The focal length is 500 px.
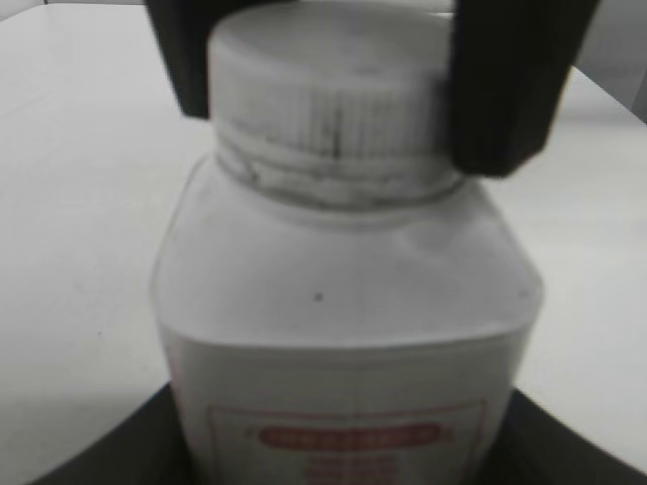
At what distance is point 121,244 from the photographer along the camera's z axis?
231mm

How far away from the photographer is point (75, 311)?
7.60 inches

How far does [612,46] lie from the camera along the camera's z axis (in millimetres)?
634

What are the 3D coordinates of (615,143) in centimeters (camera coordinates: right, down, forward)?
(19.0, -5.3, 32.7)

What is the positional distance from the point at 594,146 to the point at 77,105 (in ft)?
1.179

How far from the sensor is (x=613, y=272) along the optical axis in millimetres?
222

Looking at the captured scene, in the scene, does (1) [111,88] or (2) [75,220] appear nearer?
(2) [75,220]

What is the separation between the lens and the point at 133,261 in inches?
8.68

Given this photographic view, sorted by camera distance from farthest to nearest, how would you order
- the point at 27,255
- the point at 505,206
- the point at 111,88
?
the point at 111,88 → the point at 505,206 → the point at 27,255

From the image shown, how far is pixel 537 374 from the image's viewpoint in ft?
0.574

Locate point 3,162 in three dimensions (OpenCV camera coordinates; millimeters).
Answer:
(-187, -37, 294)

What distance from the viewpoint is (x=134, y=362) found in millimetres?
173

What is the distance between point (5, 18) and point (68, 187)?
1.376 ft

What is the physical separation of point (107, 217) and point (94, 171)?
53 mm

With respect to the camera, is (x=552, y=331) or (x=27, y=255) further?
(x=27, y=255)

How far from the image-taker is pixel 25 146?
0.312 metres

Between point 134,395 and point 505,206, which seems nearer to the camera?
point 134,395

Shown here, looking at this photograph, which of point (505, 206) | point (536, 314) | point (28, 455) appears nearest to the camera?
point (28, 455)

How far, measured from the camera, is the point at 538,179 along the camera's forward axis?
0.289 metres

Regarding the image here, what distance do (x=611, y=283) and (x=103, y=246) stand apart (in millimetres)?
225

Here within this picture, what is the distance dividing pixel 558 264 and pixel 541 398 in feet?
0.260

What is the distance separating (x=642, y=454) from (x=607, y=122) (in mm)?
269

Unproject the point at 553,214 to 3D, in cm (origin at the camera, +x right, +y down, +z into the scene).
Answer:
(11.9, -0.6, 25.9)
